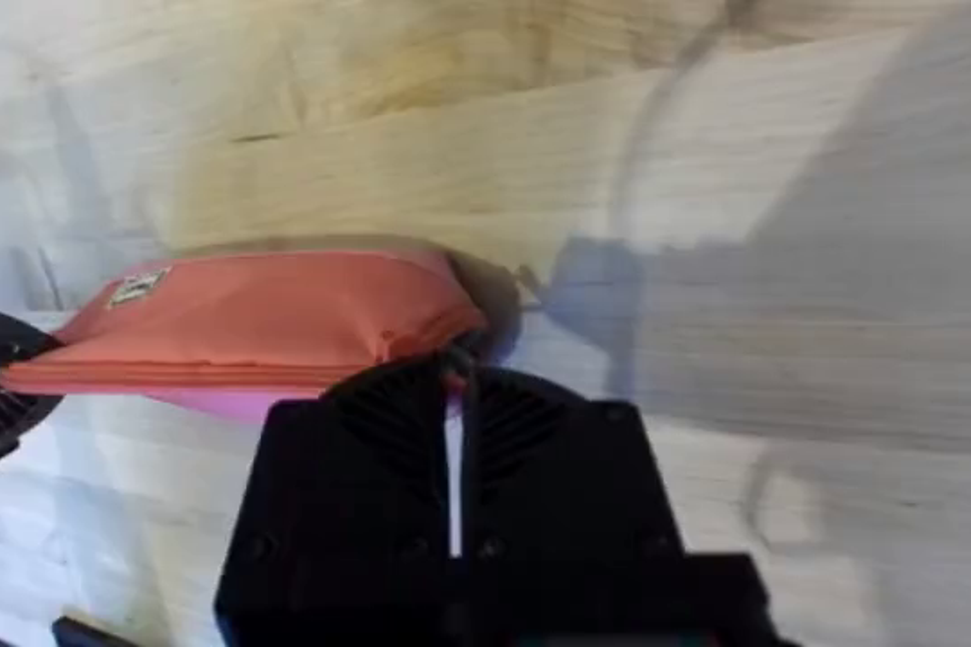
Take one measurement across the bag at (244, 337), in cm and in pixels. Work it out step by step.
Physical span ≈ 18.4 cm
Endpoints: (54, 350), (487, 321)
Apparent span = sqrt((487 - 54)^2 + (350 - 321)^2) = 434 px
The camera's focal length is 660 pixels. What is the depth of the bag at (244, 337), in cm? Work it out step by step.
Depth = focal length * physical span / apparent span = 660 * 18.4 / 434 = 28.0 cm
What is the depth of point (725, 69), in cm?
21.9
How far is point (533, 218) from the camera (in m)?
0.266
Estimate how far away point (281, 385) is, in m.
0.232
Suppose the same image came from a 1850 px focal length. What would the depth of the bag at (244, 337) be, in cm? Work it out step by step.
Depth = focal length * physical span / apparent span = 1850 * 18.4 / 434 = 78.4 cm
